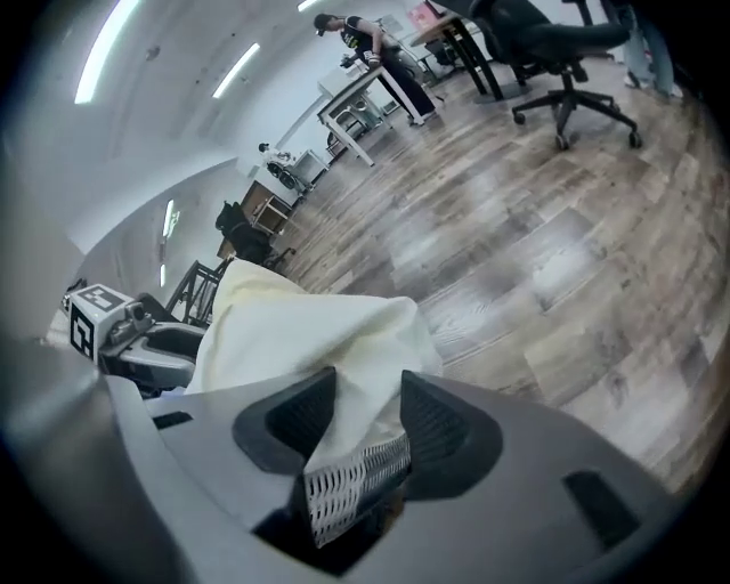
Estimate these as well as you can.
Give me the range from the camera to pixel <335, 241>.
The depth is 119.3 cm.

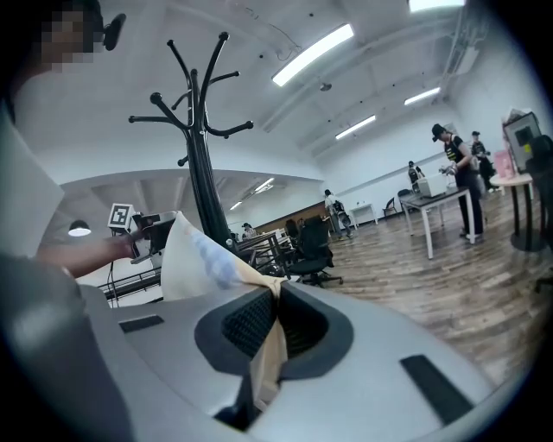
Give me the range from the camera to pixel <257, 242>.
The depth is 191.0 cm.

